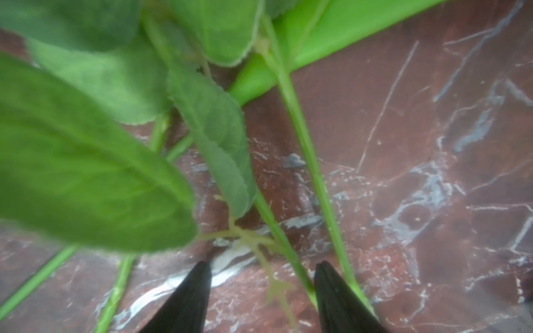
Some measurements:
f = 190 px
From the wrist camera, does the thin green stem at pixel column 60, row 258 show up left or right of the gripper?

left

